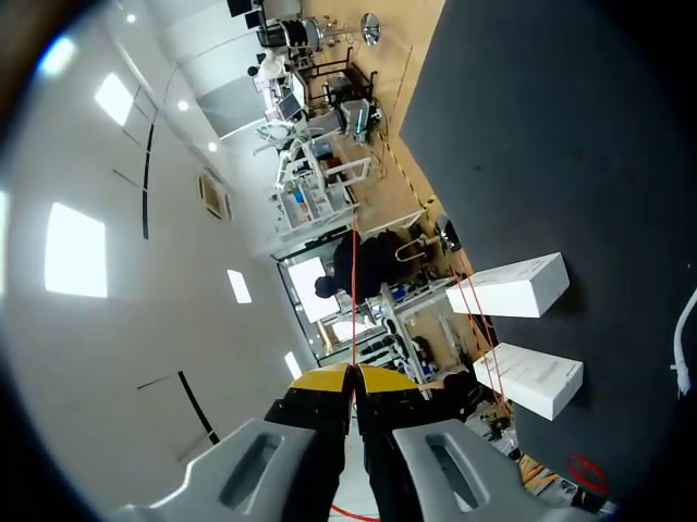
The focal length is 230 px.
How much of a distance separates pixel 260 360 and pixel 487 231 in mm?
3673

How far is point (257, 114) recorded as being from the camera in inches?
184.06

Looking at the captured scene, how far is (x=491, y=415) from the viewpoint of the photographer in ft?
6.618

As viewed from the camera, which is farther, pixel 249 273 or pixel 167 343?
pixel 249 273

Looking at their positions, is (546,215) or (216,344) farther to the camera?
(216,344)

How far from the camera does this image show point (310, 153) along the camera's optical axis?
112.05 inches

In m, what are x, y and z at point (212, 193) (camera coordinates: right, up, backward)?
(-2.617, 1.355, -3.515)

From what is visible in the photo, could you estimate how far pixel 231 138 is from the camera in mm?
4764

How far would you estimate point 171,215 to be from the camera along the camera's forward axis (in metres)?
2.072

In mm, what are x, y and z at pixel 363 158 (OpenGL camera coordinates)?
(131, 1611, -3161)

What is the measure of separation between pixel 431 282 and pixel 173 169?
3699mm

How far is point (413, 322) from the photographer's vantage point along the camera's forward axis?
4.165m

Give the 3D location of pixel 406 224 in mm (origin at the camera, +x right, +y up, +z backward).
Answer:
(601, 478, -2566)

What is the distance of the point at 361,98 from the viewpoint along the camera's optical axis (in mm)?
2010

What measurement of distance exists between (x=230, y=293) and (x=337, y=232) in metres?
3.376

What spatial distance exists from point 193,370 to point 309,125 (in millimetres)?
2938

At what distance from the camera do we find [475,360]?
2199 millimetres

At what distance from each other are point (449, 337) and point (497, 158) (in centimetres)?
237.0

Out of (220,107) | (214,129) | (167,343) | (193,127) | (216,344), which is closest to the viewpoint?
(167,343)

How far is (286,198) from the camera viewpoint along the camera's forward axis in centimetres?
473.3

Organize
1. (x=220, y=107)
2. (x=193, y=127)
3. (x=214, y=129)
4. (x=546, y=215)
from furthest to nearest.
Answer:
(x=214, y=129), (x=220, y=107), (x=193, y=127), (x=546, y=215)

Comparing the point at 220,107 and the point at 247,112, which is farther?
the point at 247,112

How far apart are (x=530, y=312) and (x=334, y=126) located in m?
2.715
